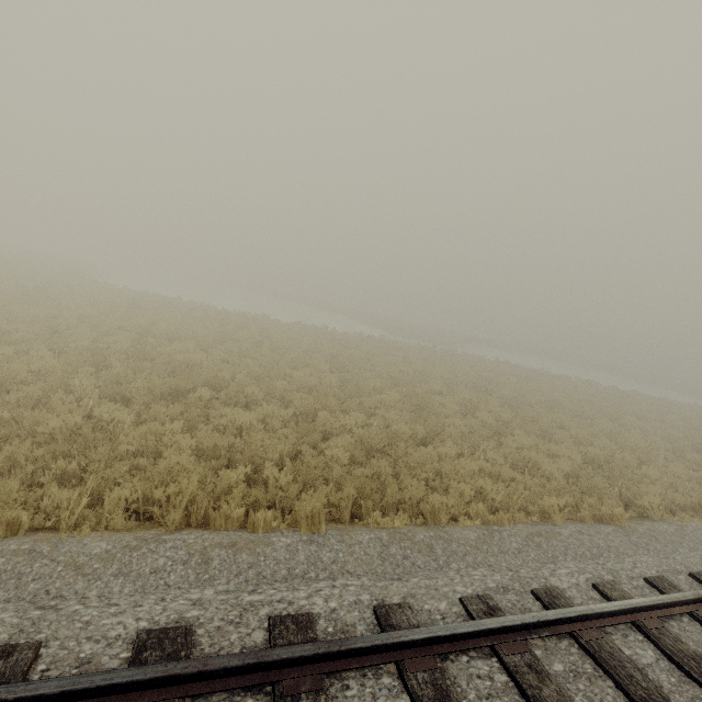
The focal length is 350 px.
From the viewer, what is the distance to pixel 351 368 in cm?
1605

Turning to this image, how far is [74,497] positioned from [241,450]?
288 cm

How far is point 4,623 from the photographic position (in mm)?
2832

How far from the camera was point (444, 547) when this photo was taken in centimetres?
509

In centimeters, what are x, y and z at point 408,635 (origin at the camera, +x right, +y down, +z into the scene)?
(53, 260, 320)

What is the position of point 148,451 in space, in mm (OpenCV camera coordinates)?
(-3748, 1859, 6500)

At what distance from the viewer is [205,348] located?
564 inches

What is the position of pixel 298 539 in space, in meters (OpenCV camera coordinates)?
(-0.69, 2.49, 4.64)

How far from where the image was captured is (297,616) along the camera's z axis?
3.34 m

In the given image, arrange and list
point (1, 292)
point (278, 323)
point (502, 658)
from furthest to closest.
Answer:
point (278, 323) > point (1, 292) > point (502, 658)

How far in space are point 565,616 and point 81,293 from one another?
24107 millimetres

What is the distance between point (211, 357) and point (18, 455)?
812cm

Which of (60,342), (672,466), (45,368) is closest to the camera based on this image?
(45,368)

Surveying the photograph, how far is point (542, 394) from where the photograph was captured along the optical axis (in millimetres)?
19594

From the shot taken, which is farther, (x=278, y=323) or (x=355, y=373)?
(x=278, y=323)

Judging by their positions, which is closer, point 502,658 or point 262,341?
point 502,658

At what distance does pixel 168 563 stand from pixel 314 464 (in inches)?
124

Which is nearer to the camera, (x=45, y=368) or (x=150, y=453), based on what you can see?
(x=150, y=453)

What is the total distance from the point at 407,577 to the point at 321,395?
21.7 feet

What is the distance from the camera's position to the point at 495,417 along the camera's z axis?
13.3m
